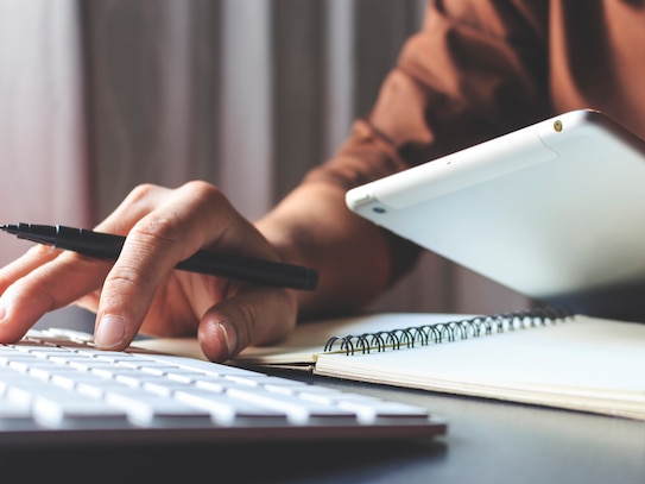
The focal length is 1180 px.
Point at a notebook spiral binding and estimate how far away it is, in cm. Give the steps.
Pixel: (444, 331)
Opposite edges: (323, 350), (573, 314)
Apparent size = sqrt((573 - 323)^2 + (350 - 314)^2) = 253 px
True size: about 13.3 cm
Depth = focal length * true size / apparent size = 1180 * 13.3 / 253 = 62.0 cm
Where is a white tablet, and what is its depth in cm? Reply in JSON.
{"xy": [552, 213], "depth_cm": 62.5}
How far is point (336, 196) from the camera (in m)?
0.919
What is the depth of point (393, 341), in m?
0.598
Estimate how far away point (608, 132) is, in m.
0.530
